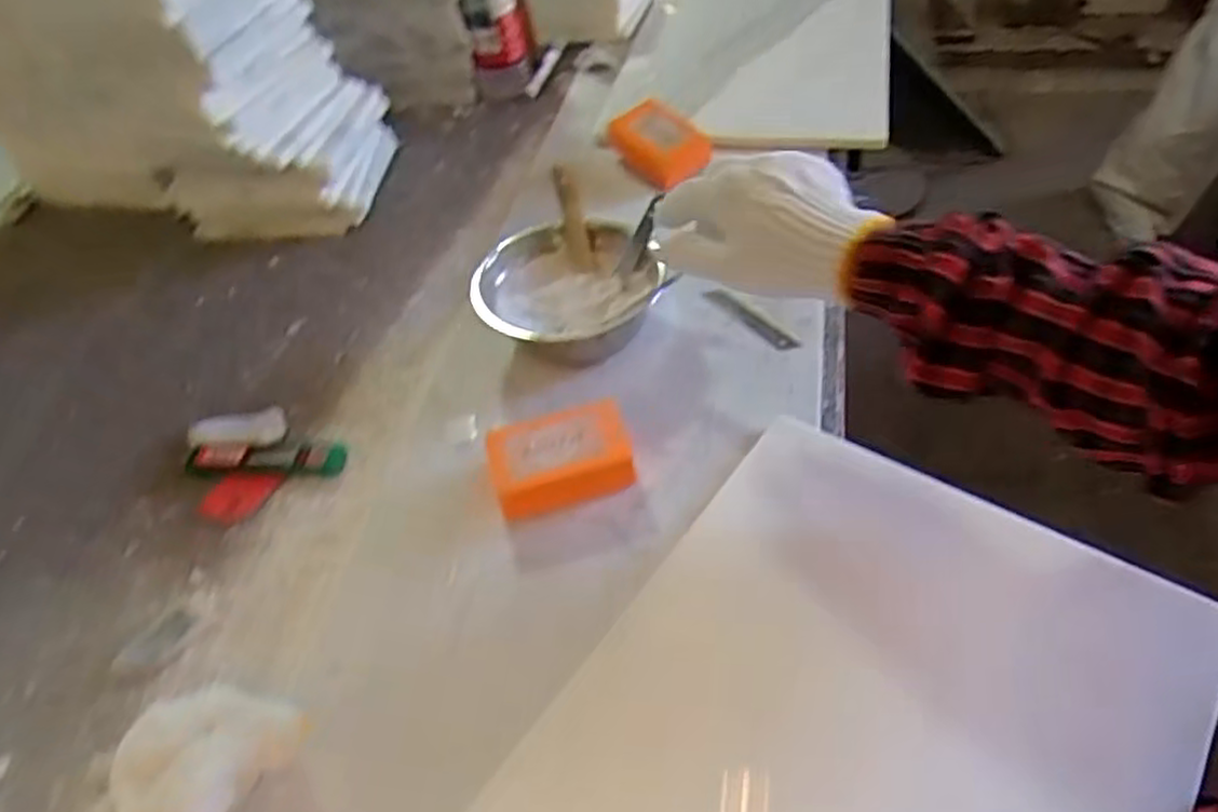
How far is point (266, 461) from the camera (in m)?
0.564
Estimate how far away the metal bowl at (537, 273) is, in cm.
62.4
